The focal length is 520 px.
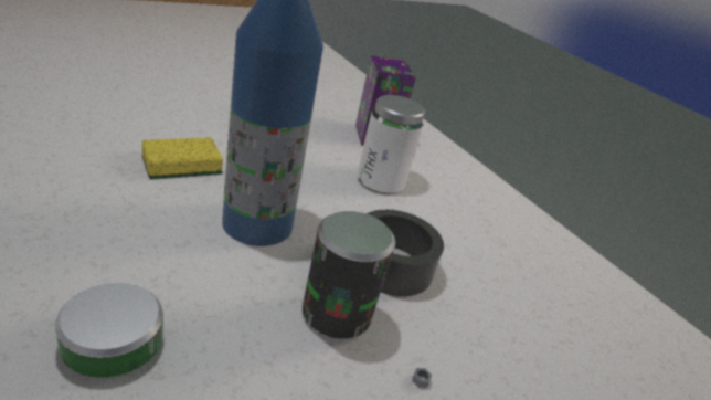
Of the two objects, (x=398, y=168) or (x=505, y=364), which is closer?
(x=505, y=364)

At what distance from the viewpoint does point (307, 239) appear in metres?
0.64

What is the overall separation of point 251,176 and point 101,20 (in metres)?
0.83

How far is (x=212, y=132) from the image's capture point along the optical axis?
0.82 metres

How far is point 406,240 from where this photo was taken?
647 millimetres

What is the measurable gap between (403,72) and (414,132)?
0.17 metres

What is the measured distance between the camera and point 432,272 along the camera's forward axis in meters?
0.59

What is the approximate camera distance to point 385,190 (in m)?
0.76

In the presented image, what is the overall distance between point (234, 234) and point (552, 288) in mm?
399

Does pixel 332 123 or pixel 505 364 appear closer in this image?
pixel 505 364

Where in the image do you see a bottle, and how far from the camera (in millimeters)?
[271, 107], 512 millimeters

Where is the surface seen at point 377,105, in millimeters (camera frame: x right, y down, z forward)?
(30, -130, 717)

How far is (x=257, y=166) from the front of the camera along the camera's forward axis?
1.798ft

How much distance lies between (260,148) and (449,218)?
0.33 metres

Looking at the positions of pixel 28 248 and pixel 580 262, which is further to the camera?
pixel 580 262

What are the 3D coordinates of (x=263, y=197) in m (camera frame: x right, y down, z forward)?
(-0.102, -0.003, 0.569)

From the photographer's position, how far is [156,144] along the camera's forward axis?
0.70 meters

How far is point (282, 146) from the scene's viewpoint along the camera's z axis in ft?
1.77

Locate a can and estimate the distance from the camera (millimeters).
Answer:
(347, 273), 462 millimeters

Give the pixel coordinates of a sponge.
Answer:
[181, 157]
